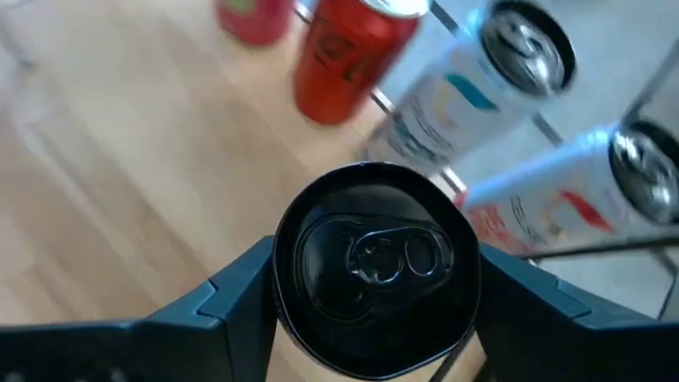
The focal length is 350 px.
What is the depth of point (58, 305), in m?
0.24
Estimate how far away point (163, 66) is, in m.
0.27
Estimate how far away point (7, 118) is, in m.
0.26
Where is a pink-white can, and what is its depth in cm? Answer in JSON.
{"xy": [590, 195], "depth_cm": 16.2}
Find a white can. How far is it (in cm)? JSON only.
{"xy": [480, 90], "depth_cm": 15.7}
